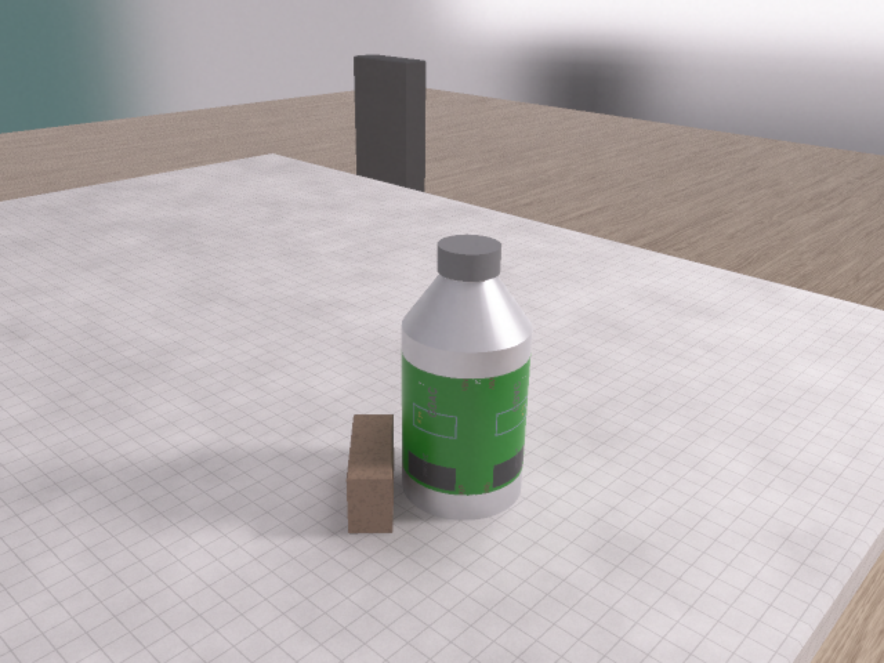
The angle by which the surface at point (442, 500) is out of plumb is 0°.
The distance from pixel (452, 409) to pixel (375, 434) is 55 mm.
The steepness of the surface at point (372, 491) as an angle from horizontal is 90°.
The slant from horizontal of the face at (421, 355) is 90°.
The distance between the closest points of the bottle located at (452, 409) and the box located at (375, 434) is 4 mm.
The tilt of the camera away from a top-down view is 66°.
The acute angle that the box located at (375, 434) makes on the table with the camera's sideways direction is 88°.
